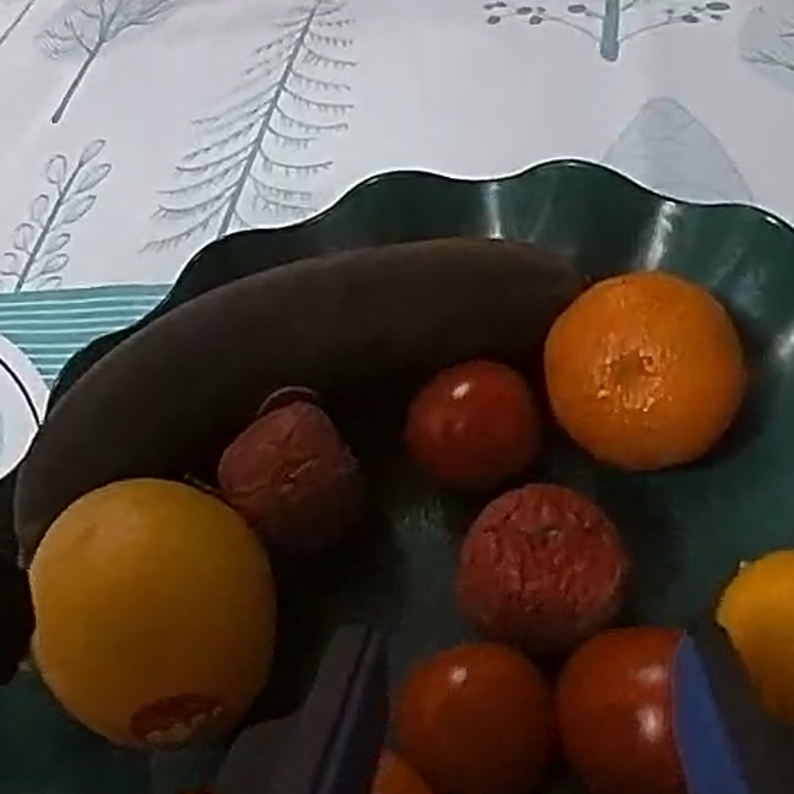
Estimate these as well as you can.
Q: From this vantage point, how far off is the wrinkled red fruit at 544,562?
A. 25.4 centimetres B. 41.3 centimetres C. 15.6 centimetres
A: C.
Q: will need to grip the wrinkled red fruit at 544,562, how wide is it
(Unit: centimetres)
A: 3.1 centimetres
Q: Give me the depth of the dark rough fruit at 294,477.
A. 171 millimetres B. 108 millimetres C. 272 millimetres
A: A.
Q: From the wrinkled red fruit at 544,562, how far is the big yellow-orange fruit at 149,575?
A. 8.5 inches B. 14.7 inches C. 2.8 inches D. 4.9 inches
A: C.
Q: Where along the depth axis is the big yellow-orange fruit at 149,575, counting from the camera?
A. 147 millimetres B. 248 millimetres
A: A.
